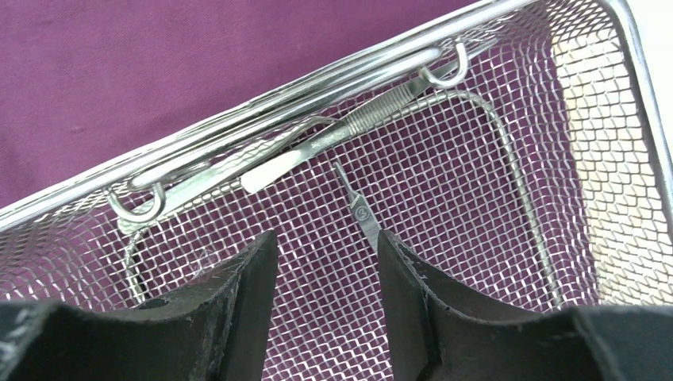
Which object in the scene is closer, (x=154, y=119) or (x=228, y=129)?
(x=228, y=129)

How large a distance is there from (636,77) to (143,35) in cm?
20.6

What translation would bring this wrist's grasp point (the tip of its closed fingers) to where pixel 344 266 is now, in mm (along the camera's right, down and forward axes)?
(8, 19, 35)

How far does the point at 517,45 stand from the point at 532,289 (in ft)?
0.44

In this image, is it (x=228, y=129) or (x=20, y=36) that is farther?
(x=20, y=36)

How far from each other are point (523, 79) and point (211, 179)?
16.8 centimetres

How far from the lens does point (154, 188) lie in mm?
109

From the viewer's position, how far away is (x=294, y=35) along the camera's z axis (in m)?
0.17

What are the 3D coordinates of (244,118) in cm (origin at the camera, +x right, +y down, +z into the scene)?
(-2.8, -2.3, 10.5)

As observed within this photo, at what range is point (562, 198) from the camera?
0.624 feet

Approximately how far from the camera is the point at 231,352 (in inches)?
3.19

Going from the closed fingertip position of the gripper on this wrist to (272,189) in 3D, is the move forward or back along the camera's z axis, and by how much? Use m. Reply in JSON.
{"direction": "forward", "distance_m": 0.027}

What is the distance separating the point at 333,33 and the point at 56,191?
0.434 ft

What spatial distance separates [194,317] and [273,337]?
13.5 centimetres

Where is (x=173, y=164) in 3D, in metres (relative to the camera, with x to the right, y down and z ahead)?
(-0.051, -0.009, 0.106)

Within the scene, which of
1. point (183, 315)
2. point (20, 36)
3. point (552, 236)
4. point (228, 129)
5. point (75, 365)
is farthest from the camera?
point (552, 236)

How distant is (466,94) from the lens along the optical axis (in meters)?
0.18

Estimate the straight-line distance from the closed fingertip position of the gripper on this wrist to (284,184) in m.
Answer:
0.04

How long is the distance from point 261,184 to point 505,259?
0.14 metres

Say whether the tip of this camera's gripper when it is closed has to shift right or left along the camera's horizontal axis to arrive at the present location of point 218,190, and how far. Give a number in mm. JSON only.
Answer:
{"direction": "left", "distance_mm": 56}

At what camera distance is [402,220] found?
0.18 m

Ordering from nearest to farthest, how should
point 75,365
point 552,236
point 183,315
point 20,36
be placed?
point 75,365
point 183,315
point 20,36
point 552,236

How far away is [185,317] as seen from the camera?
0.06 meters

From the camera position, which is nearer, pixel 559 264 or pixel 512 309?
pixel 512 309

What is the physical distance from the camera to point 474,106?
0.590ft

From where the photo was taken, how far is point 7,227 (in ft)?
0.34

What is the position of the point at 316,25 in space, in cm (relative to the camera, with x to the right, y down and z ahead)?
(-1.0, -8.3, 16.8)
